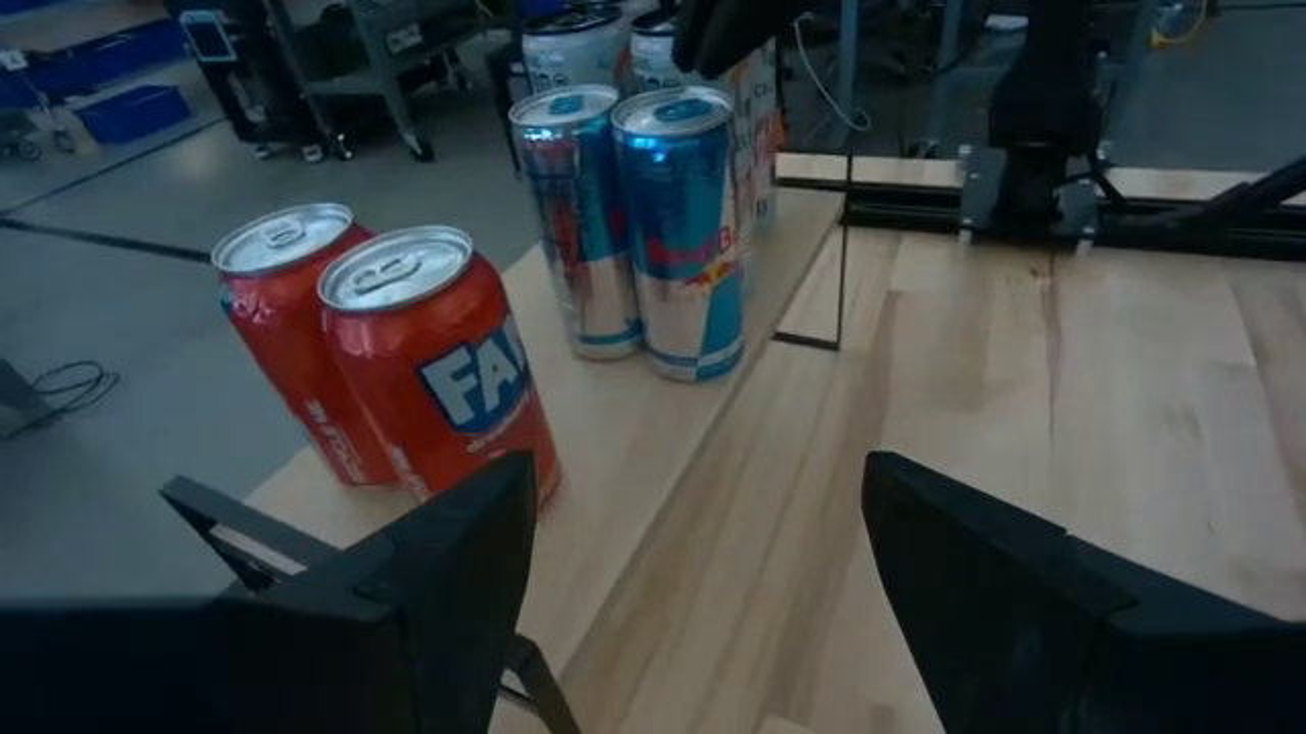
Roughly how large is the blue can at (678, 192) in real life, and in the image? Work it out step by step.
True size ~ 13.7 cm
Edges: (670, 90), (693, 380)
Apparent size = sqrt((693 - 670)**2 + (380 - 90)**2) = 291 px
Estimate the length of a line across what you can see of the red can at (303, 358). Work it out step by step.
True size ~ 10.0 cm
Edges: (287, 211), (313, 444)
Apparent size = sqrt((313 - 287)**2 + (444 - 211)**2) = 234 px
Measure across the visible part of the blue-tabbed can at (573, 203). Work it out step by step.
True size ~ 13.5 cm
Edges: (562, 89), (590, 357)
Apparent size = sqrt((590 - 562)**2 + (357 - 89)**2) = 269 px
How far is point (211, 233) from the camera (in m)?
3.106
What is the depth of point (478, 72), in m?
4.152
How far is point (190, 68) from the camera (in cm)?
491.0
